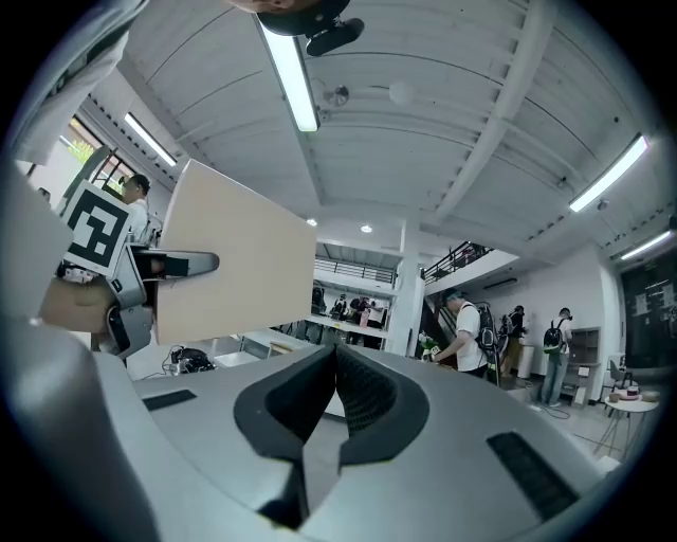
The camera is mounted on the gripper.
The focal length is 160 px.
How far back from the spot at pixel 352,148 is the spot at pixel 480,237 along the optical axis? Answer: The spot at pixel 480,237 is 1.6 feet farther back.
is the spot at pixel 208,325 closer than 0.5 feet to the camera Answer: no
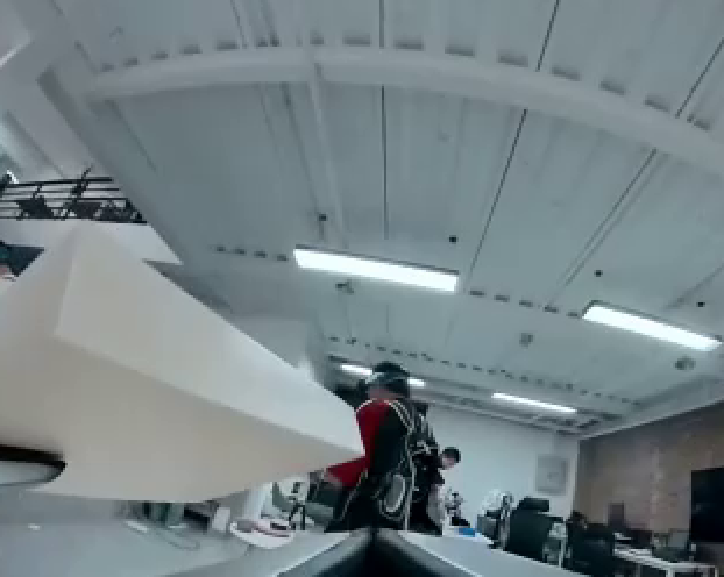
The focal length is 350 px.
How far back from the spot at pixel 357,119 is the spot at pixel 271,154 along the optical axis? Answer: The spot at pixel 271,154 is 1.3 feet farther back.
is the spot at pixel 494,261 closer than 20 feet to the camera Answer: yes
